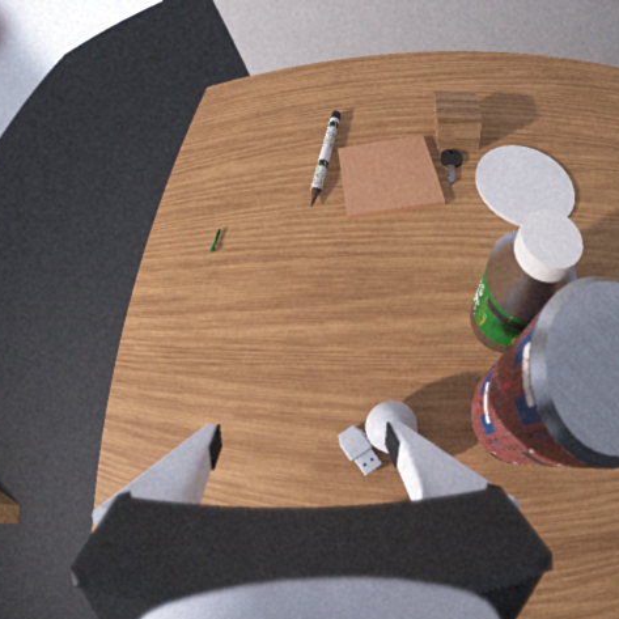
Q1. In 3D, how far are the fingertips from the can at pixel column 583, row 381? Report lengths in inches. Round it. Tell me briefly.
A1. I'd put it at 4 in.

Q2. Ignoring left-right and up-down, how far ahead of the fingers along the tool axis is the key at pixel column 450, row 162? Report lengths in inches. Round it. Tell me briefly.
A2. The key at pixel column 450, row 162 is 6 in ahead.

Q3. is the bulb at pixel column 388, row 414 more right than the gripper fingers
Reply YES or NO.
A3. YES

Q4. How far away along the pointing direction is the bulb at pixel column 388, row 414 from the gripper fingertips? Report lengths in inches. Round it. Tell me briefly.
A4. It's 2 in.

